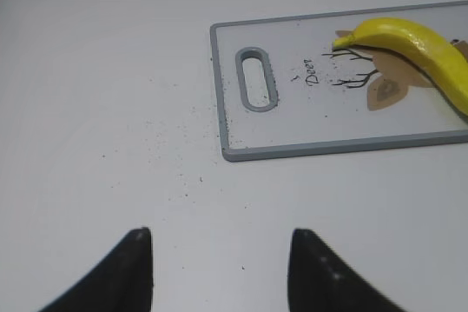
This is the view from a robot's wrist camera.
<question>The board at column 232, row 91 within 900mm of the fingers' ends?</question>
<answer>yes</answer>
<question>What lateral and vertical jog brings the TCP onto the line toward the banana at column 427, row 50? Tell me briefly.</question>
<answer>225mm to the right and 8mm up in the gripper's frame.</answer>
<question>Range to the banana at column 427, row 50? Tell me briefly.</question>
<answer>Depth: 459mm.</answer>
